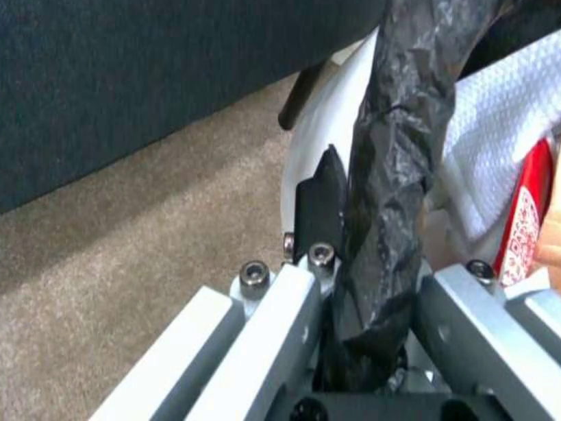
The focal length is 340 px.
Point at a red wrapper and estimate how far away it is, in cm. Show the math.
Pixel: (525, 221)
Edge pixels: (510, 208), (543, 217)
Span in the image = √((543 − 510)² + (217 − 208)²) = 34 px
True span ≈ 1.4 cm
Depth = focal length × true span / span in the image = 340 × 1.4 / 34 = 14.0 cm
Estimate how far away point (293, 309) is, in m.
0.08
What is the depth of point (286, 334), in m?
0.07
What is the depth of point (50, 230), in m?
0.36
